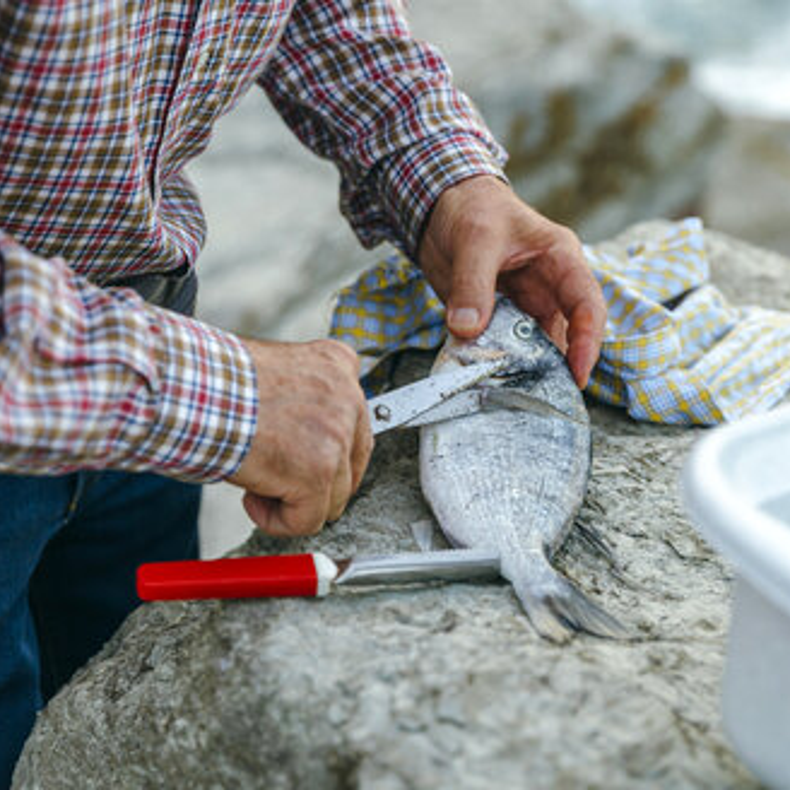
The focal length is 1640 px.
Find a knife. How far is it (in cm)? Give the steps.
Pixel: (307, 574)
Edges: (138, 584), (494, 564)
Span in the image = √((494 − 138)² + (584 − 564)²) = 357 px
Physical span ≈ 18.9 cm
Distance from the camera = focal length × physical span ÷ span in the image = 1640 × 18.9 ÷ 357 = 86.8 cm
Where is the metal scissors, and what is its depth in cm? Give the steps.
Pixel: (432, 398)
Edges: (372, 420), (506, 362)
Span in the image = √((506 − 372)² + (420 − 362)²) = 146 px
Physical span ≈ 8.9 cm
Distance from the camera = focal length × physical span ÷ span in the image = 1640 × 8.9 ÷ 146 = 100.0 cm
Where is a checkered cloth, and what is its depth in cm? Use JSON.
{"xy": [653, 335], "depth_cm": 112.0}
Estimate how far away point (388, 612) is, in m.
0.873
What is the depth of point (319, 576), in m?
0.867
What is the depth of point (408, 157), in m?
1.092
